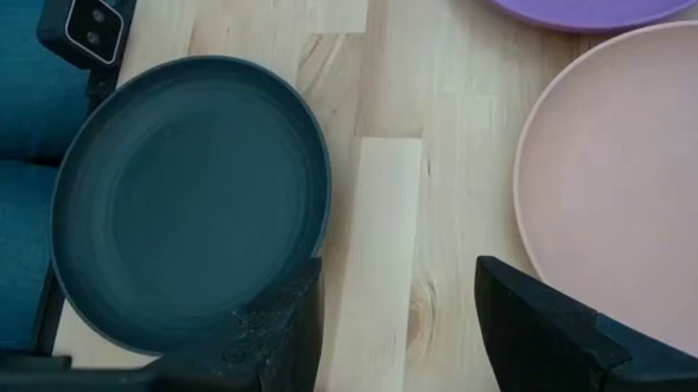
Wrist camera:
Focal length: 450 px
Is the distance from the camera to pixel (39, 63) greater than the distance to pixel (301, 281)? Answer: Yes.
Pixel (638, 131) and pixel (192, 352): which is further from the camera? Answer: Pixel (638, 131).
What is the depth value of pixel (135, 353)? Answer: Approx. 299 mm.
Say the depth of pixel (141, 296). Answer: Approx. 300 mm.
